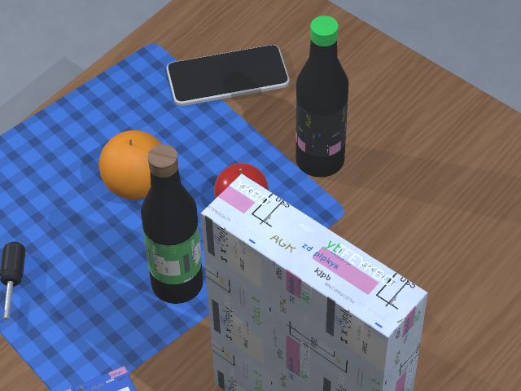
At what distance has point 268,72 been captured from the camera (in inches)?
68.43

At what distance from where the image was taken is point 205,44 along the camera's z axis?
1.782 meters

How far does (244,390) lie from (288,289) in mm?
258

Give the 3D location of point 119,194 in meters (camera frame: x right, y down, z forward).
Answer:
(-0.166, -0.001, 1.597)

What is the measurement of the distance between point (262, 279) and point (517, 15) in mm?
1959

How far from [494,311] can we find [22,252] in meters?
0.544

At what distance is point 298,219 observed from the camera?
1.219 metres

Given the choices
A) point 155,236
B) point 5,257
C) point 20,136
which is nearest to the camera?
point 155,236

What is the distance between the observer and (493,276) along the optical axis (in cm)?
155.5

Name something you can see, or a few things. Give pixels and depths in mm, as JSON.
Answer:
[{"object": "box", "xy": [302, 302], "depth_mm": 1208}, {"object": "bottle", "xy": [171, 230], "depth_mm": 1428}]

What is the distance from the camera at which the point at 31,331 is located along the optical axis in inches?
59.85

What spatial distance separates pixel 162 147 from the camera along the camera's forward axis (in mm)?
1380

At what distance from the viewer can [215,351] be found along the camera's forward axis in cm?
141.6

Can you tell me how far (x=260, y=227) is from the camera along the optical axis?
1215mm

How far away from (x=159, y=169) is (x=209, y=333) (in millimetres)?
238

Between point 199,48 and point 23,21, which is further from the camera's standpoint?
point 23,21

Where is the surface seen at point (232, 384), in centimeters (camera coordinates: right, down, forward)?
(-3.0, 20.2, 144.5)

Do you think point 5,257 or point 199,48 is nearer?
point 5,257
